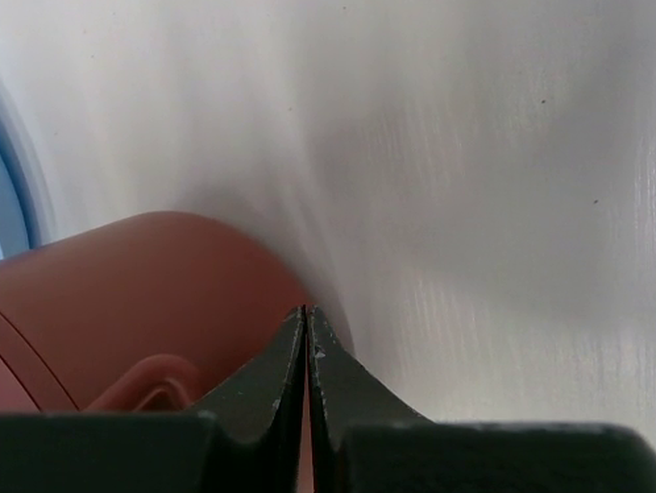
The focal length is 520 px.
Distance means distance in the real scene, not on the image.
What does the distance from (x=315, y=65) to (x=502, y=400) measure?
0.381 feet

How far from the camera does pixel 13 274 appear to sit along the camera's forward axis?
140 millimetres

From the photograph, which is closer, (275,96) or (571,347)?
(571,347)

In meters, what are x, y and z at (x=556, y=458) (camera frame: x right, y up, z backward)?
(0.015, -0.013, -0.033)

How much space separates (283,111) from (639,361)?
124 millimetres

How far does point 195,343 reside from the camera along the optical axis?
0.144 meters

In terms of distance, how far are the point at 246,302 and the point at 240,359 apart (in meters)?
0.020

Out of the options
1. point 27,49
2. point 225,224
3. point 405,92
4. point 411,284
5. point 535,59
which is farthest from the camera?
point 27,49

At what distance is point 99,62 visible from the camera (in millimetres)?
220

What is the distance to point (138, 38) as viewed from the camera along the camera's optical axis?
19.9cm

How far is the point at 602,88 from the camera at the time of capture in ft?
0.374

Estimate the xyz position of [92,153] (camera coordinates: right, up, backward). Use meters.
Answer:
(-0.115, 0.045, -0.248)

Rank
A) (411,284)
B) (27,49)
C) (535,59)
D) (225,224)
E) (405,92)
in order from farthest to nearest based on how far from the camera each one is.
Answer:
(27,49)
(225,224)
(411,284)
(405,92)
(535,59)

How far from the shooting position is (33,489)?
0.101ft

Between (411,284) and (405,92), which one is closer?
(405,92)

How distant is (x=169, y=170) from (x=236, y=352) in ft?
0.325

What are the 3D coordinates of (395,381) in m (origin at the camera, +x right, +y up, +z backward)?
(0.024, -0.047, -0.181)

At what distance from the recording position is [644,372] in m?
0.130

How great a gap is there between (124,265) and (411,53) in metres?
0.102

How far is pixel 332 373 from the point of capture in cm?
9.5

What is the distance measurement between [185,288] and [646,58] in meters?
0.130

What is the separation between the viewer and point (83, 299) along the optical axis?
137 millimetres
